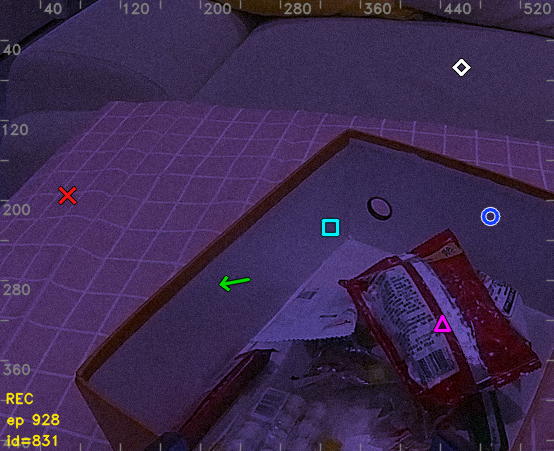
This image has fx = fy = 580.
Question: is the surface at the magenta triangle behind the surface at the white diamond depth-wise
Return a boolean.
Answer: false

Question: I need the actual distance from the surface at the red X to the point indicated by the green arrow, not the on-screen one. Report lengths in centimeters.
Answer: roughly 32.3 cm

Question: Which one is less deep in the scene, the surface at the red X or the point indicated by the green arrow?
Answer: the point indicated by the green arrow

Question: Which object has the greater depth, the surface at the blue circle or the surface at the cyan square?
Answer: the surface at the cyan square

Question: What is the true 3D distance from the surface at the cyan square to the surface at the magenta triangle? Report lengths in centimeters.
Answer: roughly 16.9 cm

